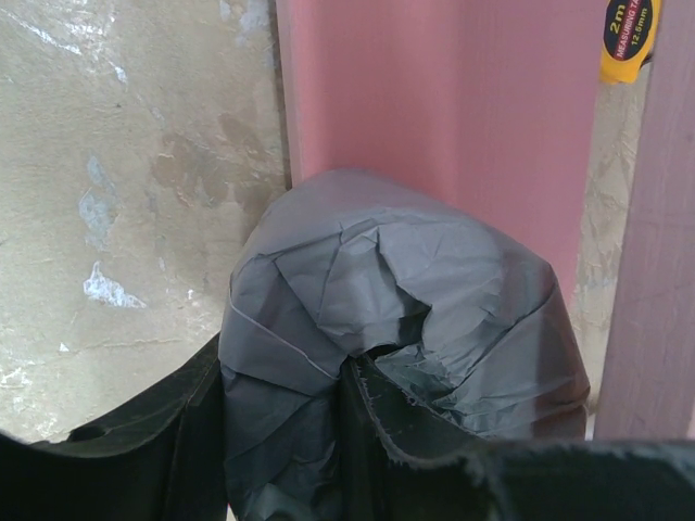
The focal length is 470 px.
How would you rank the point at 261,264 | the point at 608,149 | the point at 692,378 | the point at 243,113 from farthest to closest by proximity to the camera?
the point at 608,149
the point at 243,113
the point at 261,264
the point at 692,378

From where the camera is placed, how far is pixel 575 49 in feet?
0.837

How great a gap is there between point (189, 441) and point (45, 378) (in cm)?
17.4

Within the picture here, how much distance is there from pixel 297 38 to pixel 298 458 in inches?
6.38

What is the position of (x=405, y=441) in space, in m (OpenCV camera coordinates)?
(0.008, 0.026, 0.069)

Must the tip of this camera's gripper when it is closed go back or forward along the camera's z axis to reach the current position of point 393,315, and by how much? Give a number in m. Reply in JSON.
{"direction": "back", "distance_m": 0.037}

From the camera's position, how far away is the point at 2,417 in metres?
0.207

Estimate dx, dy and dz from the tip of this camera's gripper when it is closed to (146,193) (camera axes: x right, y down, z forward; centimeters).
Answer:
(-7.4, -5.6, 6.1)

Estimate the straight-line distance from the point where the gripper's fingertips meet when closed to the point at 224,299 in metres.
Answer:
0.103

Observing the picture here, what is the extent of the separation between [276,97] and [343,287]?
0.148 meters

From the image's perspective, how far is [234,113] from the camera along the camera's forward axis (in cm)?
21.6

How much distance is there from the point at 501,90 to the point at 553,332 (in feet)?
0.515

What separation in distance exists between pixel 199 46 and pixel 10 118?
3.28 inches

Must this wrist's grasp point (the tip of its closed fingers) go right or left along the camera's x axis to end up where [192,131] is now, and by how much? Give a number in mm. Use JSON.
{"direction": "left", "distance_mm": 53}

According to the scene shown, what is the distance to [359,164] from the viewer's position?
220mm

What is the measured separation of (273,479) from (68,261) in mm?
149

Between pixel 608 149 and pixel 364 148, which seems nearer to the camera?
pixel 364 148

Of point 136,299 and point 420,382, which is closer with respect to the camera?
point 420,382

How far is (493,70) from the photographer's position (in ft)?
0.777

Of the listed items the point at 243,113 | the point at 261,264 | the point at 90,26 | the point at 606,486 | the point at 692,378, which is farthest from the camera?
the point at 243,113

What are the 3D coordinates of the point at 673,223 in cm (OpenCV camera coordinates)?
(4.6, -0.5, 6.9)

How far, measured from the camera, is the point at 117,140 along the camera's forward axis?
0.197 metres

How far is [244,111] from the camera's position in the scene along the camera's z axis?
218 millimetres

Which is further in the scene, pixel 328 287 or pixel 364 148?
pixel 364 148

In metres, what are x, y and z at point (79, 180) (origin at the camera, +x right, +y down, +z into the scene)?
(-0.116, -0.035, 0.195)

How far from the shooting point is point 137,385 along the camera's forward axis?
0.759ft

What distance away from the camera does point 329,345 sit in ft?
0.357
